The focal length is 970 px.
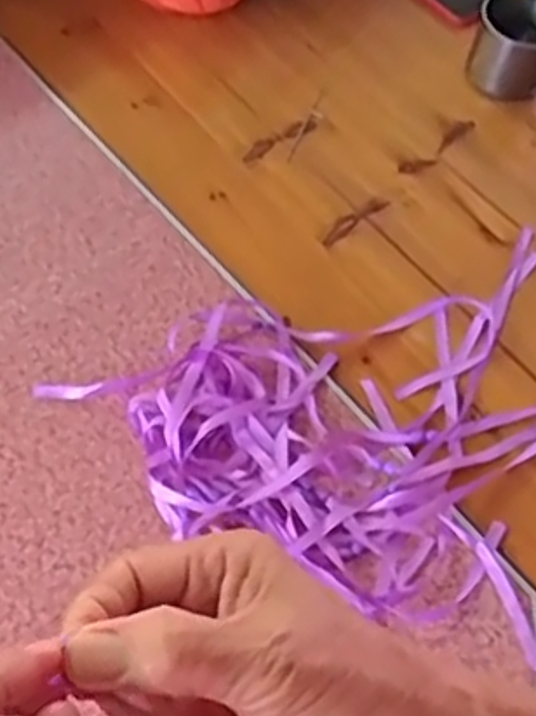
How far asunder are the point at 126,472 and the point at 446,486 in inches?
9.34

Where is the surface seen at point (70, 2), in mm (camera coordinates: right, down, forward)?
(-203, -365, 971)

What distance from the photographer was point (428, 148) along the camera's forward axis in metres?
0.92

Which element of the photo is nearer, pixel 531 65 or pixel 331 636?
pixel 331 636

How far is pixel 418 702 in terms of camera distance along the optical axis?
310 mm

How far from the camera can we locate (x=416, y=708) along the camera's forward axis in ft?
1.01

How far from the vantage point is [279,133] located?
35.96 inches

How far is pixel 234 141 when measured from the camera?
0.89 metres

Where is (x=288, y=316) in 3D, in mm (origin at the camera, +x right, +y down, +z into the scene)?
(17, -36, 827)

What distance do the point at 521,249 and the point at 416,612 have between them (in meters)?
0.34

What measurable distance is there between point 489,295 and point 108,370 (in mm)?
323

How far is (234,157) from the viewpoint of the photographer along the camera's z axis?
88.5 centimetres

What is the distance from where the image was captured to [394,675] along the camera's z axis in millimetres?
312

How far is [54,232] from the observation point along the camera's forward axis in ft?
2.70

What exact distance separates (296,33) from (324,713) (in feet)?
2.69

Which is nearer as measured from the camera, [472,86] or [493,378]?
[493,378]

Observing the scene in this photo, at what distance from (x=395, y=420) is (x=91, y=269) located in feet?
0.92

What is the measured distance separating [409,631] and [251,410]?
191mm

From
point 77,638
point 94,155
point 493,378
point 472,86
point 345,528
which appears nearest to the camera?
point 77,638

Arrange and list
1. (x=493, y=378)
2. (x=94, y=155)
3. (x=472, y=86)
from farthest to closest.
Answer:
(x=472, y=86)
(x=94, y=155)
(x=493, y=378)

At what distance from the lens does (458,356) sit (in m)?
0.80

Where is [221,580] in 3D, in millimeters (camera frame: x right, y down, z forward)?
(-15, 73, 323)
